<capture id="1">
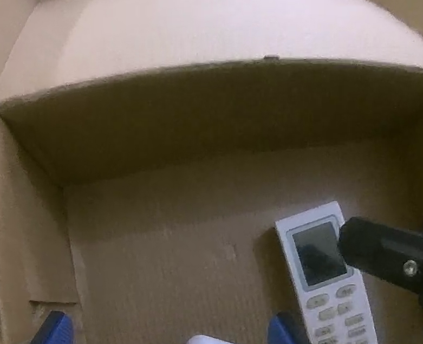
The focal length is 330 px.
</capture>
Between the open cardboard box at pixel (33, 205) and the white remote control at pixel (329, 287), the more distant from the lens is the white remote control.
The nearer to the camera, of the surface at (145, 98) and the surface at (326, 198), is the surface at (145, 98).
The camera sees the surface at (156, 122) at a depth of 16.5 cm.
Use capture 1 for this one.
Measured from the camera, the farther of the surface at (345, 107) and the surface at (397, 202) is the surface at (397, 202).
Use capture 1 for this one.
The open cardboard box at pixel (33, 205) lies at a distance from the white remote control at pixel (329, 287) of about 17.5 cm.
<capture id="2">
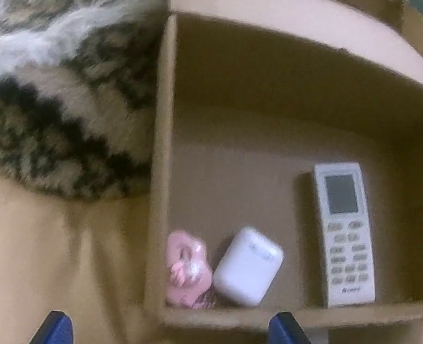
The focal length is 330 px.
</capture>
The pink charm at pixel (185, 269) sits 22.2 cm from the camera.
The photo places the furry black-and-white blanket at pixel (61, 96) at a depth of 22.6 cm.
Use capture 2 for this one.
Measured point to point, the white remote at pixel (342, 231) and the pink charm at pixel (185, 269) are 13.6 cm apart.
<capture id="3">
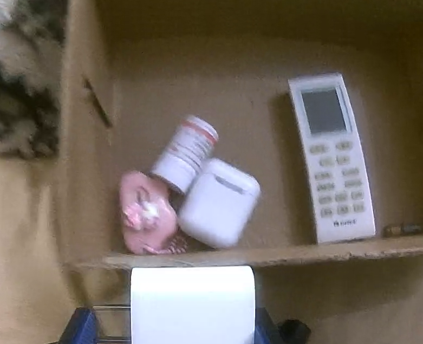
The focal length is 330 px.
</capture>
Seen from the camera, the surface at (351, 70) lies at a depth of 26.0 cm.
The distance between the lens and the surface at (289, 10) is 22.0 cm.
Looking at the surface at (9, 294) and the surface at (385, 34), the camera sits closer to the surface at (9, 294).
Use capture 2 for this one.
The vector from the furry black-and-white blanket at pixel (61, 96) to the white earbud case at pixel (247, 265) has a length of 18.6 cm.
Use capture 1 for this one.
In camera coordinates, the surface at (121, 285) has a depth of 19.3 cm.
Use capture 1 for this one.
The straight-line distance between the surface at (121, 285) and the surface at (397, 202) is 22.2 cm.
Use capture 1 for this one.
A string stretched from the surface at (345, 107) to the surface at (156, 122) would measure 11.5 cm.
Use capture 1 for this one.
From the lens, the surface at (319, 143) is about 24.4 cm away.
